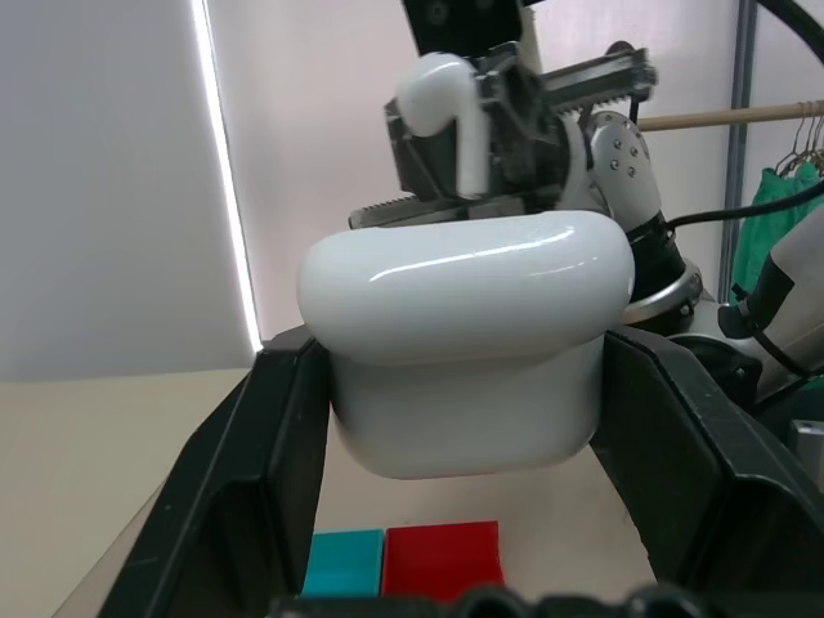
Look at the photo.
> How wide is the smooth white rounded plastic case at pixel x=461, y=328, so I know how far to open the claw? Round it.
Approx. 4 centimeters.
